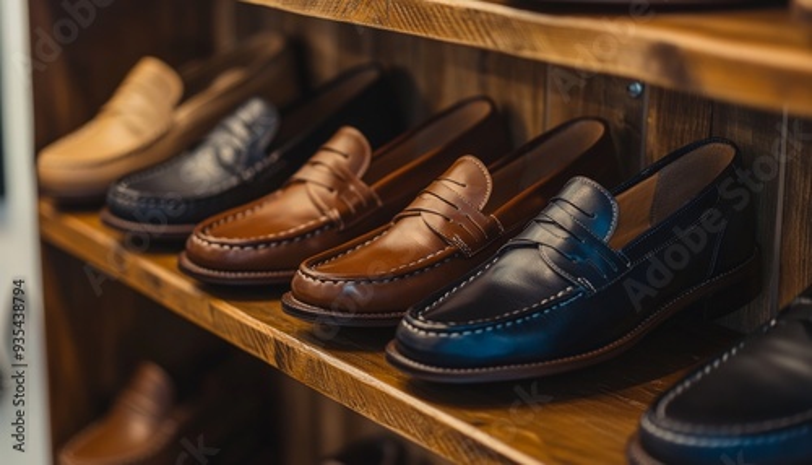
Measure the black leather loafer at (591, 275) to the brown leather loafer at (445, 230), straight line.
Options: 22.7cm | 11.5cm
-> 11.5cm
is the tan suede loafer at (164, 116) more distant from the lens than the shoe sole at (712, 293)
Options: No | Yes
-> Yes
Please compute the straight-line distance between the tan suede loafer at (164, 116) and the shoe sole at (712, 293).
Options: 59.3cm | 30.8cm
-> 59.3cm
